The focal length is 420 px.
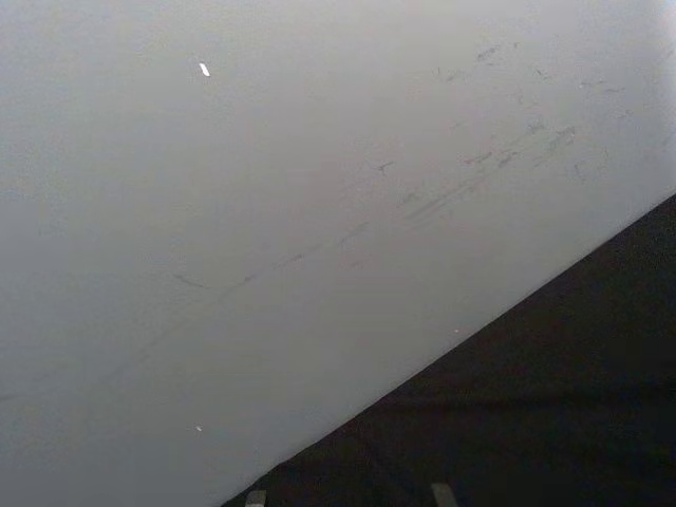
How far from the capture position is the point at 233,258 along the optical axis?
0.373m

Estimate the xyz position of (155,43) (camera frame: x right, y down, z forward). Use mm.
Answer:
(-142, -157, 318)

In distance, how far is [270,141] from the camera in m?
0.362

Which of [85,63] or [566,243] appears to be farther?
[566,243]

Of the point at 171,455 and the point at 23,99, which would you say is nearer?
the point at 23,99

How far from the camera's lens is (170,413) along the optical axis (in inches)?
15.02

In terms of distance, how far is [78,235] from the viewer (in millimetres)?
327

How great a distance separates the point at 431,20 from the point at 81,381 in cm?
45.0

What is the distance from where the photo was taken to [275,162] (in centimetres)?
36.8

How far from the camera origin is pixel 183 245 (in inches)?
14.01

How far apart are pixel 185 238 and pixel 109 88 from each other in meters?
0.128

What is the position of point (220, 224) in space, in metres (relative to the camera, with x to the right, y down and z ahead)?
(-0.104, -0.020, 0.363)

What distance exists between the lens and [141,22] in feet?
1.022

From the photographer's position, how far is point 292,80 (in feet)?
1.173

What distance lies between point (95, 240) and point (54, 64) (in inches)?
5.18

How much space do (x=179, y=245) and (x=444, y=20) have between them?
0.321 metres

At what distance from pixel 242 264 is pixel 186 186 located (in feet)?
0.273

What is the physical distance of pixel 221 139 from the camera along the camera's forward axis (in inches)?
13.73

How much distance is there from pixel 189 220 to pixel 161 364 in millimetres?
134

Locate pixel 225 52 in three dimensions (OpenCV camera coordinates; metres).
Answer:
(-0.093, -0.158, 0.336)

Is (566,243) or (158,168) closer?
(158,168)
